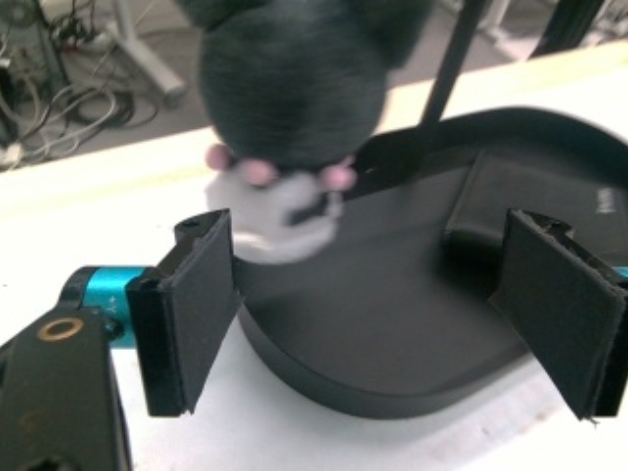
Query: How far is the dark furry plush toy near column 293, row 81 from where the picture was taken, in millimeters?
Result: About 140mm.
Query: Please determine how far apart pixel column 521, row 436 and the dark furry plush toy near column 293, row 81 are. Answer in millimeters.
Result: About 179mm.
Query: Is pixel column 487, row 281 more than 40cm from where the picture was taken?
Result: Nope.
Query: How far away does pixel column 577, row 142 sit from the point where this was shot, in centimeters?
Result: About 31.3cm.
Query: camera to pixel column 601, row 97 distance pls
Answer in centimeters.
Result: About 40.2cm.
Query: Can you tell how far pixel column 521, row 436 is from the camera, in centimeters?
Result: About 18.6cm.
